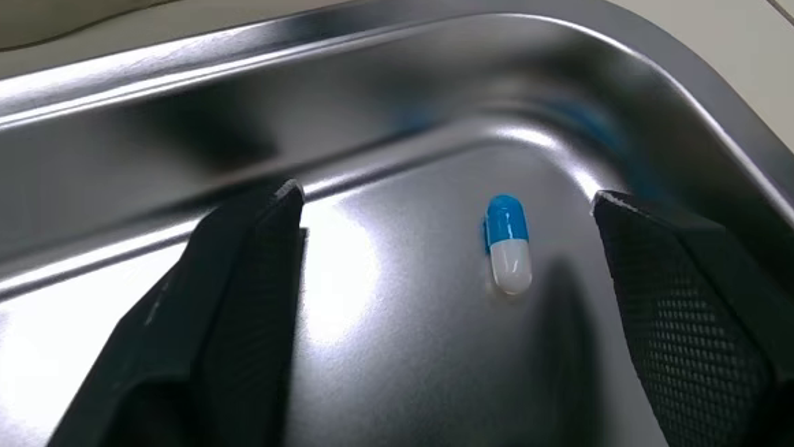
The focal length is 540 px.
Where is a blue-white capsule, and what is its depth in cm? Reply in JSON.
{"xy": [504, 220], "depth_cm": 10.7}
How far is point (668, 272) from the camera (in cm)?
7.3
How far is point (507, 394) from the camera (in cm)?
9.4
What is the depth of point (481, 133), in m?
0.12
